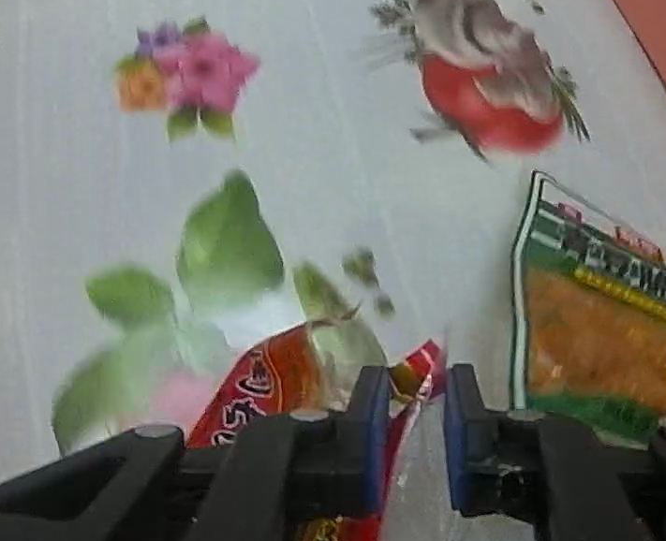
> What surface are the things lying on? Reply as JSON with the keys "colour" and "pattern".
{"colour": "white", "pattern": "flowers, leaves and a tomato-like print"}
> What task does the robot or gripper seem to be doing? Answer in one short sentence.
The gripper seems to be picking up a red packet.
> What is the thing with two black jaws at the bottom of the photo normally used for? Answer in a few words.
Gripping and picking up objects.
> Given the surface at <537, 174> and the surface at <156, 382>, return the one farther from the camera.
The surface at <537, 174>
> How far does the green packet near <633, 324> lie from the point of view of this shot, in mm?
~237 millimetres
